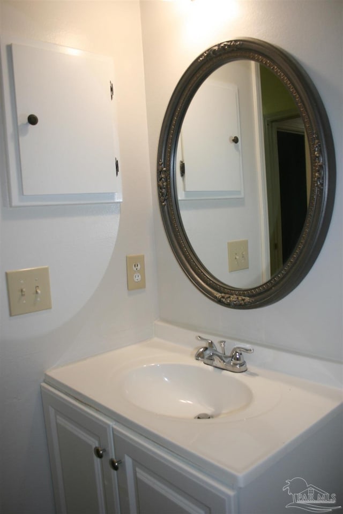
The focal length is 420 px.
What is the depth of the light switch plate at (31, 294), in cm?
121.2
